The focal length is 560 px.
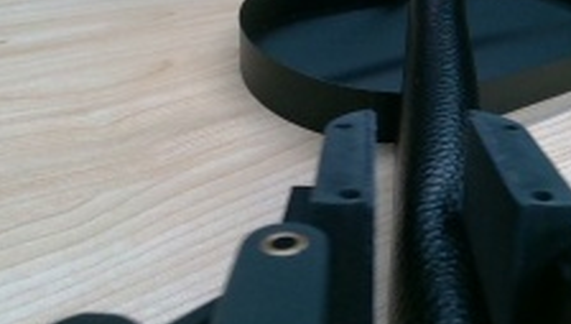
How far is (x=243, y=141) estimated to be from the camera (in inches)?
10.80

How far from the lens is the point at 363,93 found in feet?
0.846

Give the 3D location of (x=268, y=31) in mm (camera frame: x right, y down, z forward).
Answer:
(-10, -84, 357)

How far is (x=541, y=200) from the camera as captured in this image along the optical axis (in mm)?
73

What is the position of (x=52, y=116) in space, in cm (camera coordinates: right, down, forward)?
(-11.1, -2.3, 28.6)

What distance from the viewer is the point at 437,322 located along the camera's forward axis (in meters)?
0.084

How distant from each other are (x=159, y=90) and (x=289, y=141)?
8.0 cm

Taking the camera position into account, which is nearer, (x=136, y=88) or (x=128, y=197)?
(x=128, y=197)

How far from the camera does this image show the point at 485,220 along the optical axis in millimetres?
84

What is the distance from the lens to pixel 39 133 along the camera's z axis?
0.274 meters

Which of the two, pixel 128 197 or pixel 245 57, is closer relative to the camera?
pixel 128 197

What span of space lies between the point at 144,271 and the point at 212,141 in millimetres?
80

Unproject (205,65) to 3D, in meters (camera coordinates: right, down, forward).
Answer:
(-0.045, -0.057, 0.328)

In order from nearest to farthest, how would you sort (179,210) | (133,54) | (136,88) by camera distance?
(179,210), (136,88), (133,54)

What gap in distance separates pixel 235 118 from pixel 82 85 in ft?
0.280

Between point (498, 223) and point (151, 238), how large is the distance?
0.556 ft

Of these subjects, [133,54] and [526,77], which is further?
[133,54]

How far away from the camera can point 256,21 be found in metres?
0.342

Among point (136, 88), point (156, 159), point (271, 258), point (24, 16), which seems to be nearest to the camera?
point (271, 258)

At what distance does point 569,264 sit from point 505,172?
0.016 metres

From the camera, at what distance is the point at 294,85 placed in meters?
0.272

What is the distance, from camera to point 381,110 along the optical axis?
0.262 metres

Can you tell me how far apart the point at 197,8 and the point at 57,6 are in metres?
0.089
